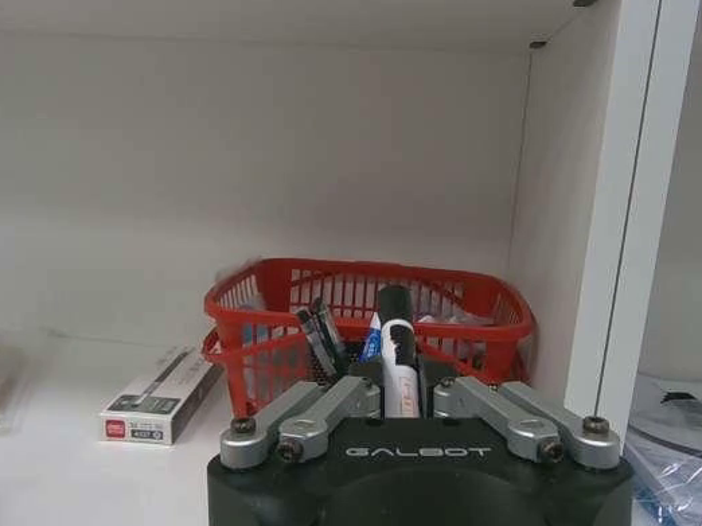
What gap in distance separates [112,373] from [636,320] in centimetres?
46.7

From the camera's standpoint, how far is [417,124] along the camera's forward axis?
511 millimetres

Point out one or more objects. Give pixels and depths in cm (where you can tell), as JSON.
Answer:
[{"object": "black-and-white marker", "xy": [397, 353]}, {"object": "red basket", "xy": [487, 312], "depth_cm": 50.4}]

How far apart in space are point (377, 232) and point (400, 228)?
0.02 metres

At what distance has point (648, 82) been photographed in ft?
0.85

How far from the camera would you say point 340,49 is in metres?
0.50

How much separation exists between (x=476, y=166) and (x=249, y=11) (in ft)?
0.83

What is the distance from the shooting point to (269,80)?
1.703 feet

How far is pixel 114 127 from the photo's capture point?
1.806 feet

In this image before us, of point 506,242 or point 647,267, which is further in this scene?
point 506,242

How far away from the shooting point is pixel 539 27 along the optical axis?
1.231 feet

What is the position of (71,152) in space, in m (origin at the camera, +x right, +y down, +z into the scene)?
(-0.294, -0.117, 0.563)

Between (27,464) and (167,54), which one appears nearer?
(27,464)

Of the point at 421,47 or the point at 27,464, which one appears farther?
the point at 421,47

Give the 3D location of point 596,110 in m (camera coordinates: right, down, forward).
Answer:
(0.136, -0.084, 0.283)

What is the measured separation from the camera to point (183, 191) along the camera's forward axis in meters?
0.56

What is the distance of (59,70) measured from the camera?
1.788 feet

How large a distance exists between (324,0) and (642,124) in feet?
0.69
